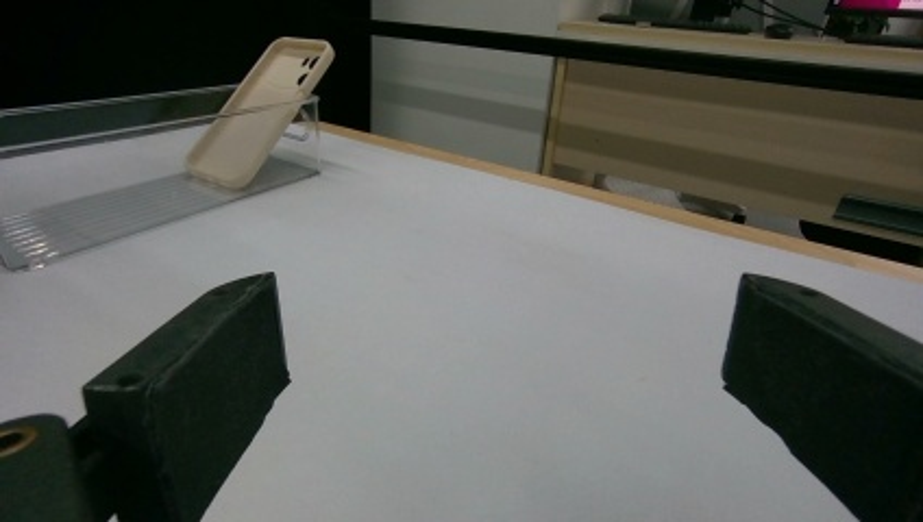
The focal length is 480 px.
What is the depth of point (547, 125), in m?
1.515
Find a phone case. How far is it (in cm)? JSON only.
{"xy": [229, 153], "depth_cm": 42.5}
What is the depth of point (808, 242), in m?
0.436
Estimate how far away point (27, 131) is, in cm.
29.7
